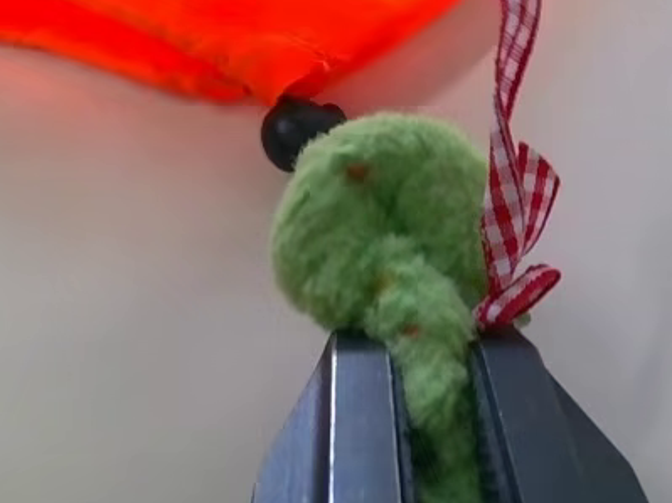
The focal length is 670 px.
- what is distance between the point at (x=479, y=185) and the checked ribbon seen at (x=511, y=195)
- Around 0.5 centimetres, point to point.
- Where along the depth axis is the point at (x=519, y=342), counting from the camera?
- The point at (x=519, y=342) sits about 7.6 centimetres away.
- The point at (x=450, y=249) from the point at (x=438, y=401), distance?
- Looks like 2.3 centimetres.
